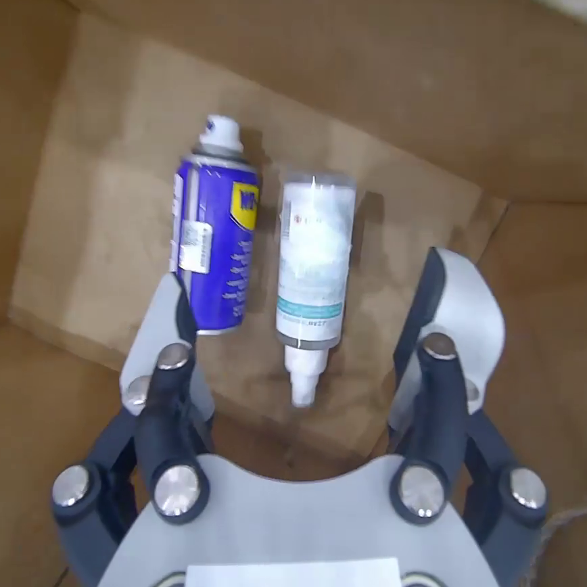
- longest side of the pale bottle: 0.135 m
- estimated 3D distance, the pale bottle at pixel (315, 262) to the blue spray can at pixel (216, 247): 0.054 m
- the blue spray can longest dimension: 0.119 m
- width across the blue spray can: 0.044 m
